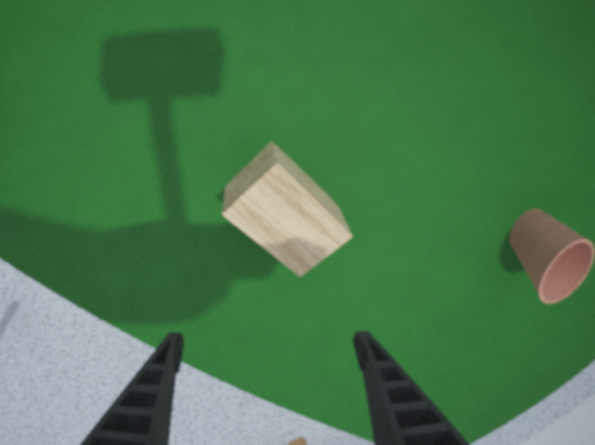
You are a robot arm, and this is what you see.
Estimate how far from the lens the block at (284, 211) is. Answer in centimeters. Answer in JSON. -> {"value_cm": 24.7}
What's the distance from my viewpoint to the point at (508, 404), in centimeters? Answer in JSON. -> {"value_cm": 58.2}
Measure the straight-line distance from the block at (284, 211) to the point at (270, 100). Answer in centimeters. Answer in JSON. -> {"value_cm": 8.3}
is the cup at (544, 247) further away than 20 cm from cam
Answer in JSON. -> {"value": true}
Which of the two, the point at (554, 254) or the point at (43, 325), is further from the camera? Answer in JSON. -> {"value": "point at (43, 325)"}
which one closer to camera, the point at (541, 216) or the point at (110, 161)? Answer in JSON. -> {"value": "point at (110, 161)"}
What's the as-the-crow-flies distance from the point at (110, 161) to the cup at (544, 247), in centimeters? Answer in JSON. -> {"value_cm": 39.3}
